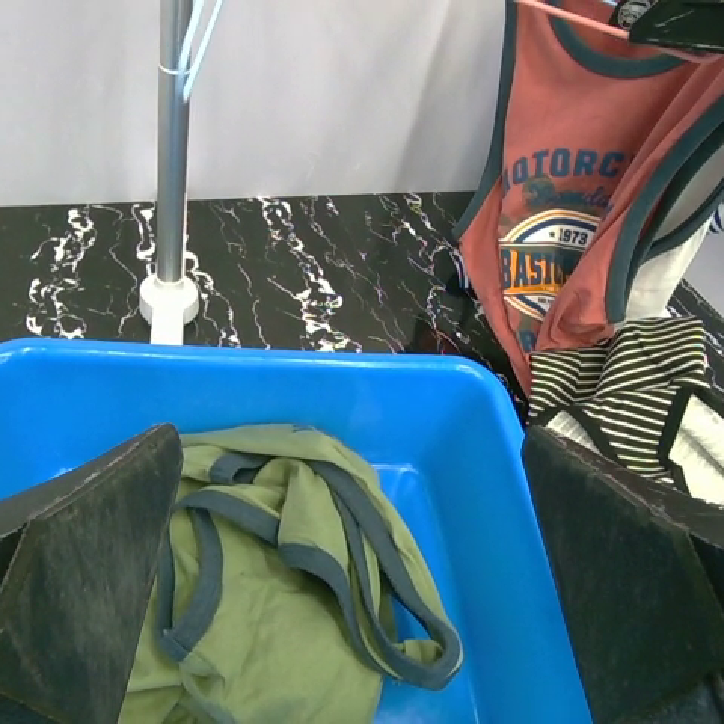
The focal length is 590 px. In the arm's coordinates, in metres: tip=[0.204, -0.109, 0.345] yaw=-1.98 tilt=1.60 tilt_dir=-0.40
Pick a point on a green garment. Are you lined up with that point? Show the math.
Green garment: pixel (290, 557)
Spot straight below the gripper: (260, 692)
Error right in the picture ≈ 0.010 m
Error up in the picture ≈ 0.084 m
Picture right, in the arm's axes = (cos(yaw), sin(yaw)) = (cos(-1.98), sin(-1.98)) = (-0.398, -0.917)
Picture up, in the arm's axes = (-sin(yaw), cos(yaw)) = (0.917, -0.398)
Move = error right * picture right + error up * picture up = 0.010 * (-0.398, -0.917) + 0.084 * (0.917, -0.398) = (0.073, -0.043) m
Target = tip + move = (0.204, -0.109) + (0.073, -0.043) = (0.277, -0.152) m
Length of the move = sqrt(0.073^2 + (-0.043)^2) = 0.085 m
Lined up (within 0.02 m)? 0.085 >= 0.02, so no
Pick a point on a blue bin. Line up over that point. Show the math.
Blue bin: pixel (35, 408)
Spot straight below the gripper: (260, 692)
Error right in the picture ≈ -0.181 m
Error up in the picture ≈ 0.172 m
Picture right, in the arm's axes = (cos(yaw), sin(yaw)) = (cos(-1.98), sin(-1.98)) = (-0.398, -0.917)
Picture up, in the arm's axes = (-sin(yaw), cos(yaw)) = (0.917, -0.398)
Move = error right * picture right + error up * picture up = -0.181 * (-0.398, -0.917) + 0.172 * (0.917, -0.398) = (0.230, 0.098) m
Target = tip + move = (0.204, -0.109) + (0.230, 0.098) = (0.434, -0.011) m
Length of the move = sqrt(0.230^2 + 0.098^2) = 0.250 m
Already lined up (within 0.02 m)? 0.250 >= 0.02, so no
